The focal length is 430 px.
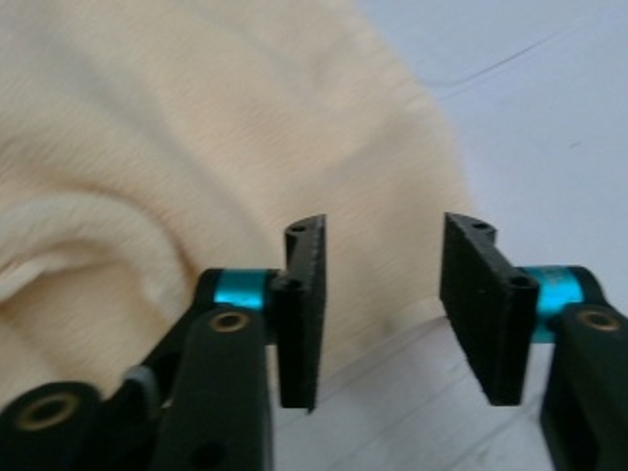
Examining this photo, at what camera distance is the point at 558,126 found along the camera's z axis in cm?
19.0

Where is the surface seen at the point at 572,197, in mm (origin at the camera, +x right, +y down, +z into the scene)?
(109, -16, 172)

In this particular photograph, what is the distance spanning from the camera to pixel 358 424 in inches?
5.62

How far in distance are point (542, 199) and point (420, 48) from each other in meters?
0.11

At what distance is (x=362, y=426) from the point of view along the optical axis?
0.467 ft

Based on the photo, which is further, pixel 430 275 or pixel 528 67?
pixel 528 67

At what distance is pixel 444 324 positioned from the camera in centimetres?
15.3

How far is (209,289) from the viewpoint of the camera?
0.265ft

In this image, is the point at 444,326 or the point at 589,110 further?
the point at 589,110

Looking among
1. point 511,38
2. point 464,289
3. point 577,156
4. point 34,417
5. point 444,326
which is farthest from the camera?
point 511,38

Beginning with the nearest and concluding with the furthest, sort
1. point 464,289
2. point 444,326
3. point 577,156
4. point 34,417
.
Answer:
point 34,417, point 464,289, point 444,326, point 577,156

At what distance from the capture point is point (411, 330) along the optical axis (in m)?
0.15

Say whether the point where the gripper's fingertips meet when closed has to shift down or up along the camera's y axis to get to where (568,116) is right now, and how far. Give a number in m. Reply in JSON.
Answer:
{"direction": "up", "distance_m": 0.062}

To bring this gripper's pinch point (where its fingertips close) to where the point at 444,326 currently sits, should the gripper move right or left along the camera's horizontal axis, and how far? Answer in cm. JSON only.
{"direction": "right", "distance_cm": 3.2}

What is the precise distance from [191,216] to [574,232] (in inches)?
5.91

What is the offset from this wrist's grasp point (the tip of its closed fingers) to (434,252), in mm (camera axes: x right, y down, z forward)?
(30, 0, 50)

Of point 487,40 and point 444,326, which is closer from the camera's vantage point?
point 444,326

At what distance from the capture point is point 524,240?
166 millimetres

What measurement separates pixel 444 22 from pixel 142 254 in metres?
0.20

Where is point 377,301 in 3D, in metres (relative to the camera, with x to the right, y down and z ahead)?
(0.024, 0.025, 0.158)

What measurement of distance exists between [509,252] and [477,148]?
2.08 inches

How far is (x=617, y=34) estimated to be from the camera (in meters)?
0.21

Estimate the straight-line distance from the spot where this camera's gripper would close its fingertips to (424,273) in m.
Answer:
0.06

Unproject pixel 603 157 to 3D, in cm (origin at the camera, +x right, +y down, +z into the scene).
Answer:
(12.8, -3.4, 18.0)

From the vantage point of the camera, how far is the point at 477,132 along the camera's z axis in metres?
0.19

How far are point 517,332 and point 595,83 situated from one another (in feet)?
0.62

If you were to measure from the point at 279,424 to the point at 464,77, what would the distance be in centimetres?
18.1
